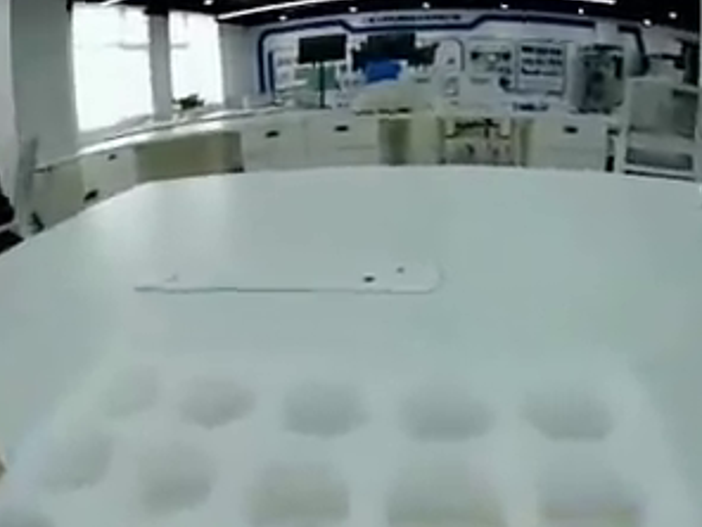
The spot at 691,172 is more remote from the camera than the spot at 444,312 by 184 cm.
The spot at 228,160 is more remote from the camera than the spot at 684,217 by 302 cm.
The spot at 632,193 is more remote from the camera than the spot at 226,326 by 34 cm.
